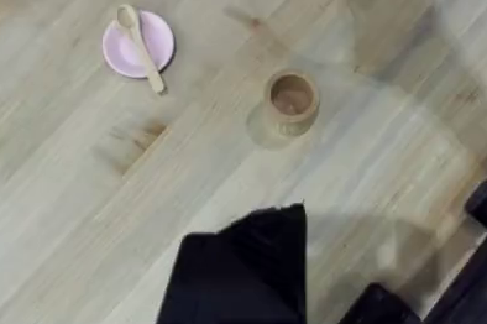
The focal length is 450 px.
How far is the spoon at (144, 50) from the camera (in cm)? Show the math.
True size ≈ 11.2 cm
Edges: (121, 5), (164, 90)
Size in the image = √((164 - 121)² + (90 - 5)²) = 95 px
Distance = focal length × true size / size in the image = 450 × 11.2 / 95 = 53.1 cm
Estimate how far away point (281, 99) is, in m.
0.486
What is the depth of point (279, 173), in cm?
50.7
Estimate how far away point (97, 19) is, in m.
0.520
